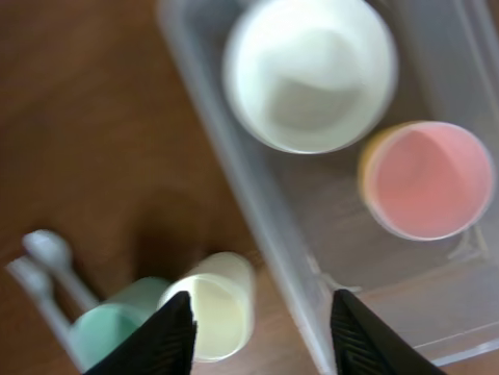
Query: What horizontal-and-vertical displacement aligns the gripper with the white bowl @ (310, 58) in inches? Just the number. Use signs: + is right and down.
Result: 1.5, -1.8
Query: does the gripper need to shift right to line up with the container @ (471, 291)
Result: yes
Query: Robot, how far are your fingertips from the white plastic spoon @ (47, 246) in inches? Just the number.
Result: 14.9
Query: Forward distance along the gripper's axis, fingertips to the container @ (471, 291) in inches? Just the number.
Result: 7.2
Query: How far away from the viewer does the white bowl @ (310, 58) sit in inches? Just the number.
Result: 11.2
Query: How far forward must the end effector still travel before its fingertips come level with the pink bowl @ (427, 178) in inches? Just the number.
Result: 5.3
Query: left/right distance from the fingertips to the pink bowl @ (427, 178)
Give it in inches. Just the number. Count right as positive.
Result: 4.2
